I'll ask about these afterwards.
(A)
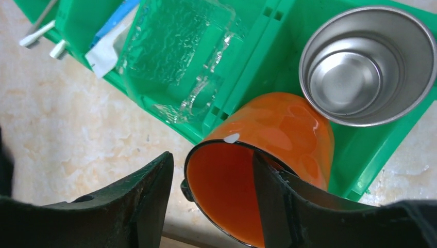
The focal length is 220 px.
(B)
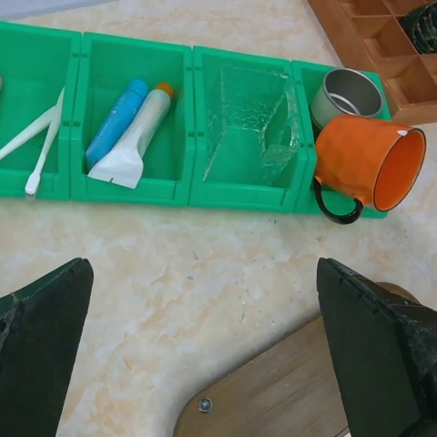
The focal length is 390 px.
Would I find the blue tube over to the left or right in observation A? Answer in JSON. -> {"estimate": "left"}
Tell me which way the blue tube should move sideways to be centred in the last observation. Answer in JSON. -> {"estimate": "right"}
